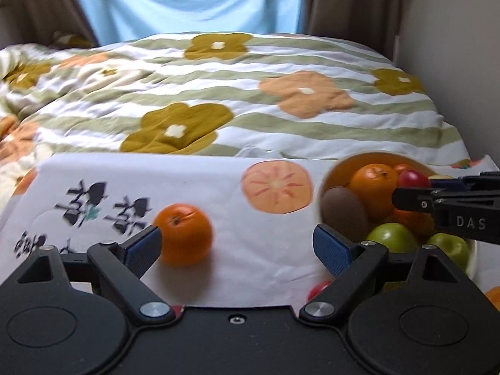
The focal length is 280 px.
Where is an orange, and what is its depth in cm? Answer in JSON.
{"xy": [186, 231], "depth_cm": 23.3}
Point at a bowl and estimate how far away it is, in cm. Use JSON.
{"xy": [343, 170], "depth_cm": 29.7}
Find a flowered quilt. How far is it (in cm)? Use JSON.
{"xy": [301, 96], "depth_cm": 80.3}
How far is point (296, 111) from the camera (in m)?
0.747
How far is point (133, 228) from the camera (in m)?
0.280
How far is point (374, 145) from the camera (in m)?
0.641
